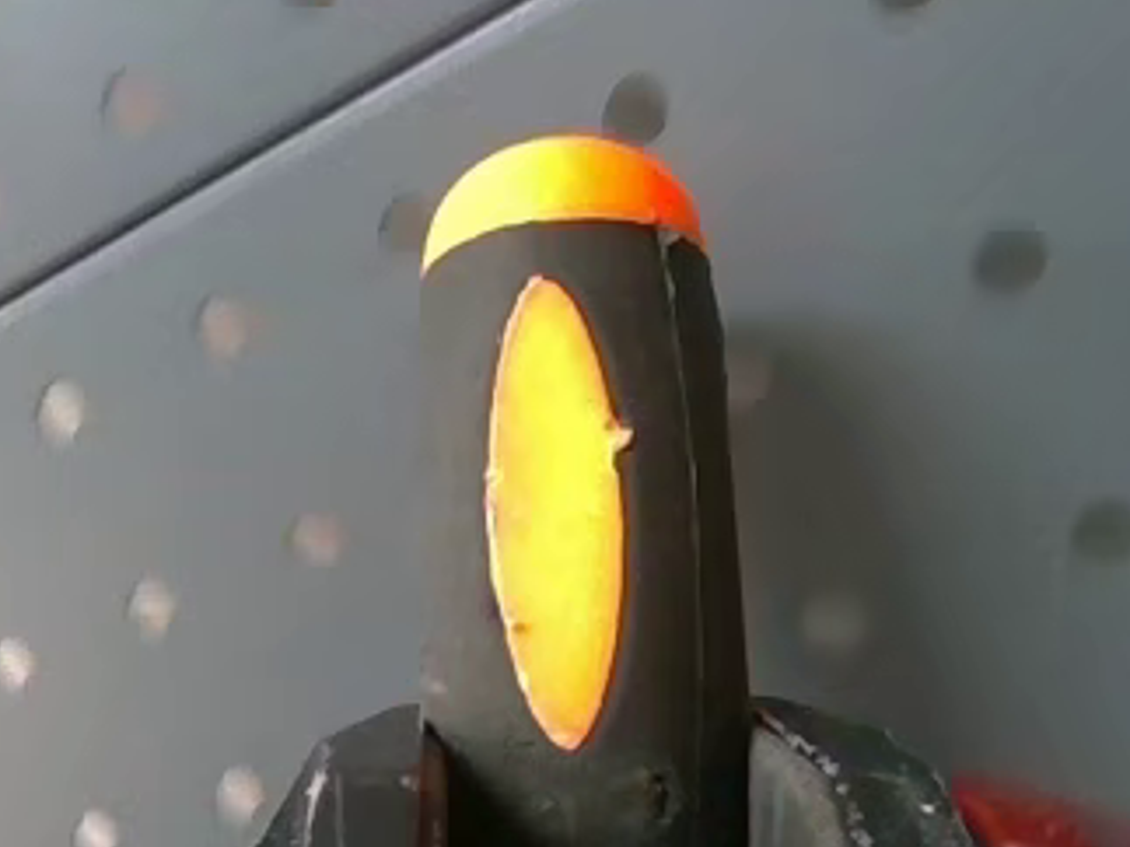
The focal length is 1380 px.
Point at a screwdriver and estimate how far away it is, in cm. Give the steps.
Position in the image: (571, 663)
Edge pixels: (442, 749), (743, 746)
Apparent size = sqrt((743 - 442)^2 + (749 - 746)^2) = 301 px
Real size ≈ 2.0 cm
Depth = focal length * real size / apparent size = 1380 * 2.0 / 301 = 9.2 cm
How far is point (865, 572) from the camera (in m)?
0.124
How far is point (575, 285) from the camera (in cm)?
8.9
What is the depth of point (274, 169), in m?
0.135
